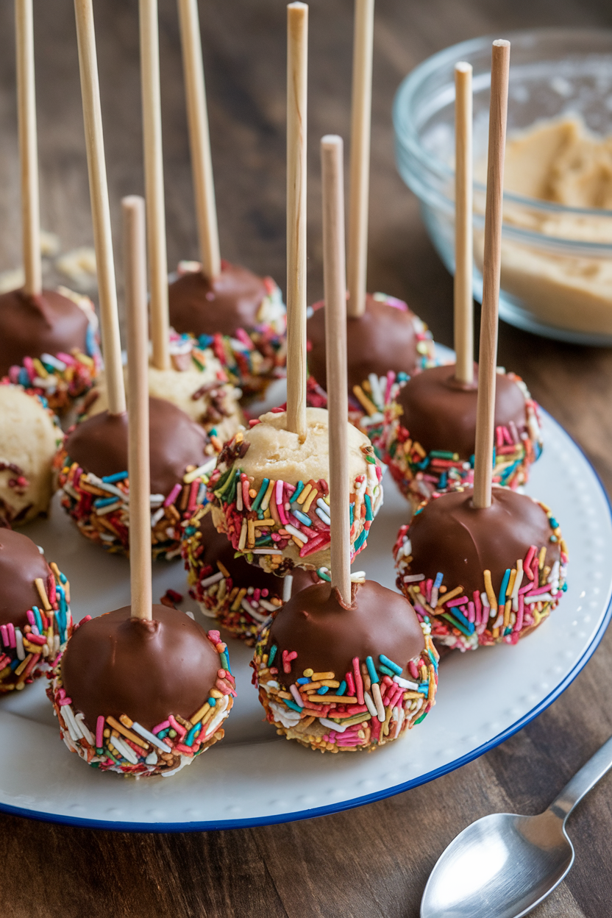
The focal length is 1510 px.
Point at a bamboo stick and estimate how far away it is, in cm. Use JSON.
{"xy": [336, 355], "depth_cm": 31.5}
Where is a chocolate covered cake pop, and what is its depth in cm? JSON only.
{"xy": [141, 692], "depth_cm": 33.8}
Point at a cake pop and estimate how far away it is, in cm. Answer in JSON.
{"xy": [344, 624], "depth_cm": 34.5}
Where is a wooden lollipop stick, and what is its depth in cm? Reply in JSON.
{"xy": [492, 274], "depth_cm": 35.0}
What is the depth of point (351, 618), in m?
0.346
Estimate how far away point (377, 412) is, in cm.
43.9
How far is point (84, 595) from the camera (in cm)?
41.3
